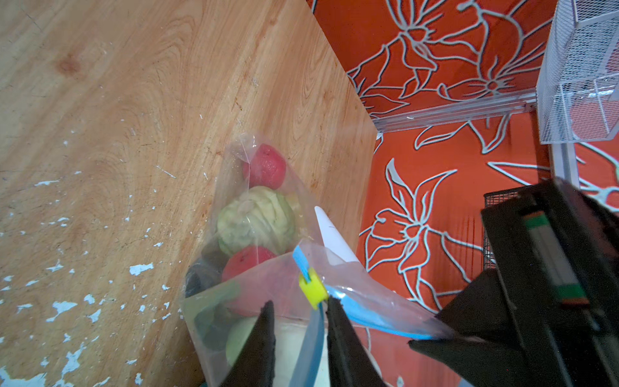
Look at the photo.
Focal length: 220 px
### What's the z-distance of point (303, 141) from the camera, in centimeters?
41.5 centimeters.

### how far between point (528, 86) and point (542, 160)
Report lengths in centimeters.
17.0 centimeters.

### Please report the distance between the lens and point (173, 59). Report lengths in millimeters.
241 millimeters.

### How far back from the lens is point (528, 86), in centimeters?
50.6 centimeters.

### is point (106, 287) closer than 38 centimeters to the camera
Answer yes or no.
Yes.

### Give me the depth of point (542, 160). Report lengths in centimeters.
46.9 centimeters.

